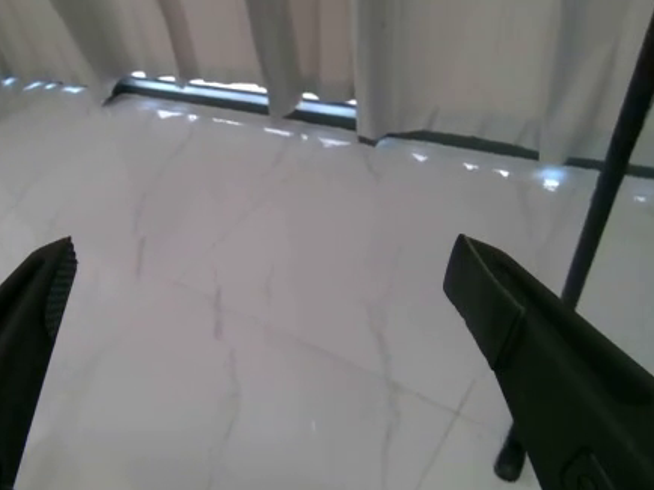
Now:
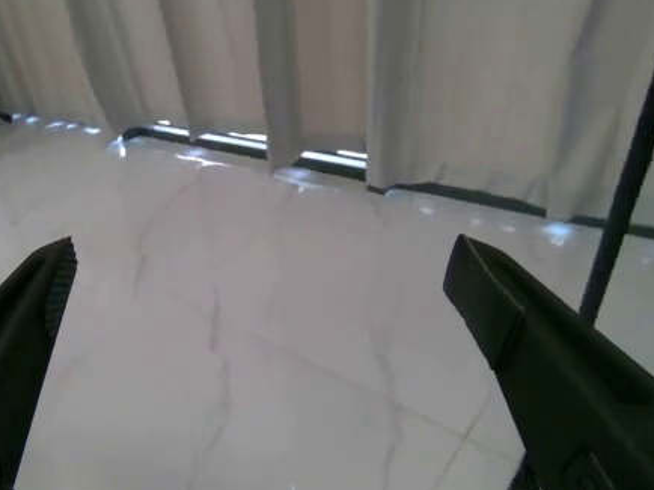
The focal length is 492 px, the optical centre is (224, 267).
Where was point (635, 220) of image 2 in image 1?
[631, 163]
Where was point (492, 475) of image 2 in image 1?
[481, 450]
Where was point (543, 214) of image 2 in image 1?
[536, 158]
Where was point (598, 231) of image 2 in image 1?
[594, 174]
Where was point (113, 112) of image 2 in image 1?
[98, 67]
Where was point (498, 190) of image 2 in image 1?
[492, 134]
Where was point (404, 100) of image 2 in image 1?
[392, 45]
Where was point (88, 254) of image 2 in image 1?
[87, 244]
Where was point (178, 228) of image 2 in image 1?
[172, 203]
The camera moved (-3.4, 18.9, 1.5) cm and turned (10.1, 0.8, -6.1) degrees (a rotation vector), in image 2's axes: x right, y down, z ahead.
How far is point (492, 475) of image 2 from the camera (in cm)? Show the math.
Match in image 1: (481, 450)
Lens distortion: small
Without the rotation = (481, 450) rotated by (-10.1, -0.8, 6.1) degrees = (468, 584)
Shift in y = 584 - 475 = 109 px
Pixels from centre = 584 - 267 = 317 px
Depth = (focal length * move down - pixels from centre * move ahead) / shift = (492 * 18.9 - 317 * 1.5) / 109 = (9298.8 - 475.5) / 109 = 8823.3 / 109 = 80.9 cm
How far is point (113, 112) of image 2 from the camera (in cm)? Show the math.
Match in image 1: (98, 67)
Lens distortion: small
Without the rotation = (98, 67) rotated by (-10.1, -0.8, 6.1) degrees = (114, 150)
Shift in y = 150 - 112 = 38 px
Pixels from centre = 150 - 267 = -117 px
Depth = (focal length * move down - pixels from centre * move ahead) / shift = (492 * 18.9 - (-117) * 1.5) / 38 = (9298.8 - (-175.5)) / 38 = 9474.3 / 38 = 249.3 cm
